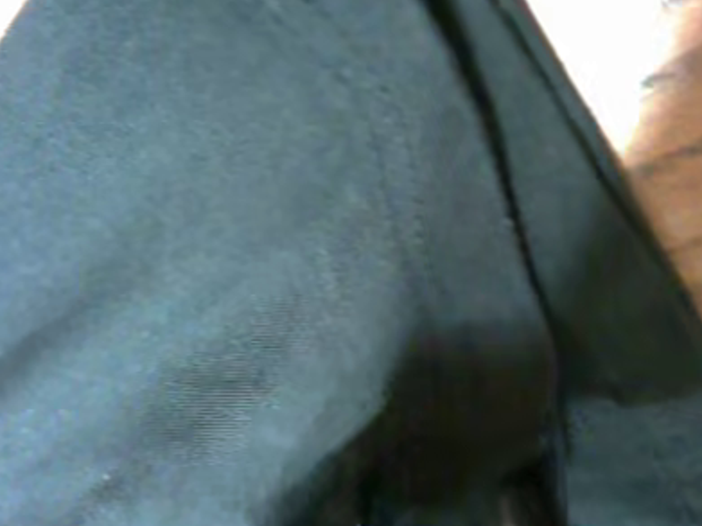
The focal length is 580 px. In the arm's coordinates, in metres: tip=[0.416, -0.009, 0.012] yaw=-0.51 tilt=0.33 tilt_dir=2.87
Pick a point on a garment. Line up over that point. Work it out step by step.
Garment: at (270, 307)
Going straight down, the gripper lands at: (438, 435)
Gap right in the picture ≈ -0.033 m
Gap up in the picture ≈ 0.020 m
Picture right, in the arm's axes = (cos(yaw), sin(yaw)) = (cos(-0.51), sin(-0.51)) = (0.873, -0.488)
Picture up, in the arm's axes = (-sin(yaw), cos(yaw)) = (0.488, 0.873)
Move = gap right × picture right + gap up × picture up = -0.033 × (0.873, -0.488) + 0.020 × (0.488, 0.873) = (-0.019, 0.034) m
Target = tip + move = (0.416, -0.009) + (-0.019, 0.034) = (0.397, 0.025) m
Distance to move = √((-0.019)² + 0.034²) = 0.039 m
Lined up before moving (within 0.02 m)? 0.039 ≥ 0.02, so no
